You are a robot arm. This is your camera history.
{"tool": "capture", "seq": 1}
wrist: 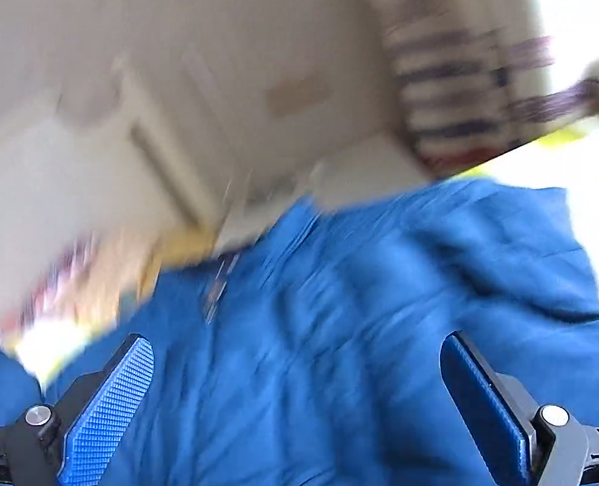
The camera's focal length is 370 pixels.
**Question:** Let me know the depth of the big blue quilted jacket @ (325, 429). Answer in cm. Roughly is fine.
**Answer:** ~16 centimetres.

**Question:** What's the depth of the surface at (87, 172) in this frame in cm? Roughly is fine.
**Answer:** ~101 centimetres.

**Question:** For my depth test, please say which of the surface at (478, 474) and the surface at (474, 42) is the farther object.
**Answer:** The surface at (474, 42).

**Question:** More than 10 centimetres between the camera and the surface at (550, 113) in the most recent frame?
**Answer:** Yes.

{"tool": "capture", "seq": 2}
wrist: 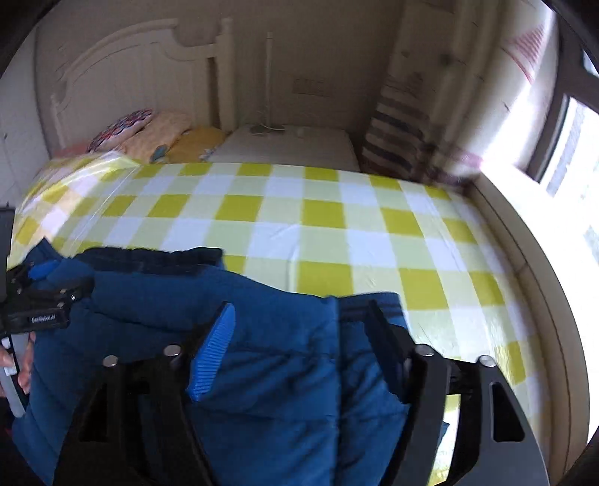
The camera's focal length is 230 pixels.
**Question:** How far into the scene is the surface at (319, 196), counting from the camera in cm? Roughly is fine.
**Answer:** ~33 centimetres.

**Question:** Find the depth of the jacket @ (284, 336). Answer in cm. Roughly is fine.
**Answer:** ~16 centimetres.

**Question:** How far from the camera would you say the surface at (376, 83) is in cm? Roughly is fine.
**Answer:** ~78 centimetres.

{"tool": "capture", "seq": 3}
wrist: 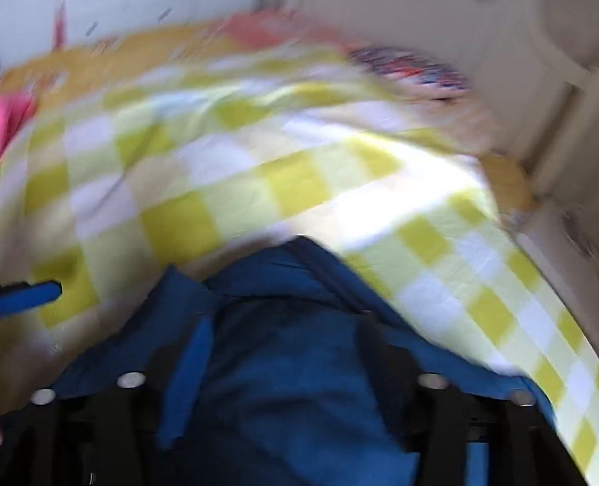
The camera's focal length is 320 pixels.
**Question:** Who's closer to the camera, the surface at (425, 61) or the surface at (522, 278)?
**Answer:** The surface at (522, 278).

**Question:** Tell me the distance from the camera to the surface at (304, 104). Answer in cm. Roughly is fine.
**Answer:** ~35 centimetres.

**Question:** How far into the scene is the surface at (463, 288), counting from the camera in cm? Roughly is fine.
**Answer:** ~30 centimetres.

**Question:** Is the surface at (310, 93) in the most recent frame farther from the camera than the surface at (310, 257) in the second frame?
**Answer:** Yes.

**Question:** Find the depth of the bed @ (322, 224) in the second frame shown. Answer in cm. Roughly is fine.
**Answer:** ~29 centimetres.

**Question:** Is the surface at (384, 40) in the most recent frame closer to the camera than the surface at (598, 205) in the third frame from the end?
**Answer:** No.

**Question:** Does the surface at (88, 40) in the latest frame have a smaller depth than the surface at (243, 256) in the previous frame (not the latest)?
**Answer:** No.

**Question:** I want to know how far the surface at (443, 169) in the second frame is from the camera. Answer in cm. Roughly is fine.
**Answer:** ~35 centimetres.

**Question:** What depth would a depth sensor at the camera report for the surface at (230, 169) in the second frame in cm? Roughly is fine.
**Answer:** ~37 centimetres.

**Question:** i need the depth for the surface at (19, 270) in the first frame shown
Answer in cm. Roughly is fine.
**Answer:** ~119 centimetres.

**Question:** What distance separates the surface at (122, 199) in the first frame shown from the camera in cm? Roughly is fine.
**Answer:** ~105 centimetres.

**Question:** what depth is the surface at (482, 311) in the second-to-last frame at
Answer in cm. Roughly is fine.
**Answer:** ~20 centimetres.

